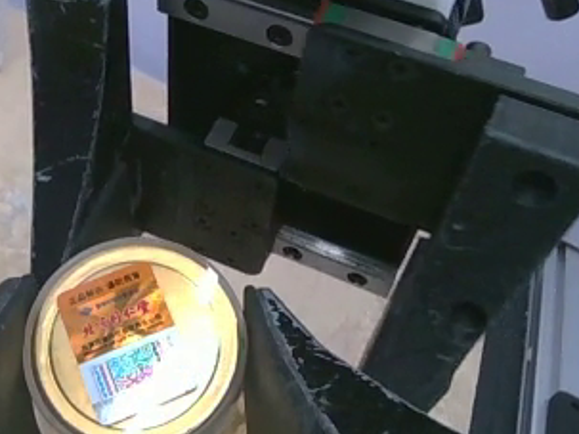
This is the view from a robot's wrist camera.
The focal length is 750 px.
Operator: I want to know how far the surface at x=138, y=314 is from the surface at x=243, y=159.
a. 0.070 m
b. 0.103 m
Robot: a
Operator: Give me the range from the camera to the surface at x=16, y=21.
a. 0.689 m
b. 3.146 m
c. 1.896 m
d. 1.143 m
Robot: a
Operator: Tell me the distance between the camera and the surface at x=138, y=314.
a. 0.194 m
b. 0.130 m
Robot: b
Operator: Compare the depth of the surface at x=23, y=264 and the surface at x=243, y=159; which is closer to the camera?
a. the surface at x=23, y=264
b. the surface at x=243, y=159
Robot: b
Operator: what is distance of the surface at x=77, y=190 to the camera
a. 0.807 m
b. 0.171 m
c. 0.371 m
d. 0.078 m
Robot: b
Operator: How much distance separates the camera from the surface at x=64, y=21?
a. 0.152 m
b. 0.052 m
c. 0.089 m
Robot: a
